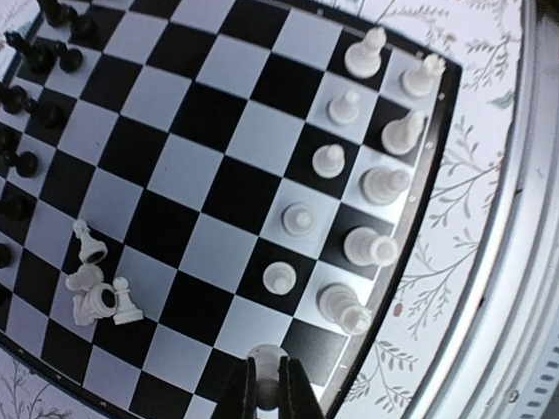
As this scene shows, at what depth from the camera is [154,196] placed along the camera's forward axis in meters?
0.167

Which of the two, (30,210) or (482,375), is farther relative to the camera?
(482,375)

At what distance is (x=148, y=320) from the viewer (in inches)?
6.47

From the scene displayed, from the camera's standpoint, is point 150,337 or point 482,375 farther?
point 482,375

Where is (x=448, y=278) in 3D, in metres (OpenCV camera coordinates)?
(0.102, 0.042, 0.186)

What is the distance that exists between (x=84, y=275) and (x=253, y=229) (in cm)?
9.3

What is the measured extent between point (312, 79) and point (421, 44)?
0.242ft

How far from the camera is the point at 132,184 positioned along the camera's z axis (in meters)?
0.167

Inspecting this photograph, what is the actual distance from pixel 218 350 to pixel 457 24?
0.258 metres

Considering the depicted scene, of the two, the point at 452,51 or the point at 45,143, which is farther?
the point at 452,51

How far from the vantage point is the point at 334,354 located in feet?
0.546

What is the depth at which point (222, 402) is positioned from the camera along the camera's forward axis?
0.069m

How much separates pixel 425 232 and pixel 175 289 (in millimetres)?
142

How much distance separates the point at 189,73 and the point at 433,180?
0.144 metres

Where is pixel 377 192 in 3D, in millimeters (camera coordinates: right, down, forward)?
(48, -8, 161)

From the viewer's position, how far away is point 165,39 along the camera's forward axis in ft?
0.560

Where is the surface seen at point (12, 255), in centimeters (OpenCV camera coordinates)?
(-16.2, 2.9, 16.3)

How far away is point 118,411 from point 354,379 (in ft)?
0.451

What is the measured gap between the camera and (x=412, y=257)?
18.6 centimetres

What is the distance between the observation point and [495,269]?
0.189 m

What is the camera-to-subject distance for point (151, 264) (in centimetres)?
16.5
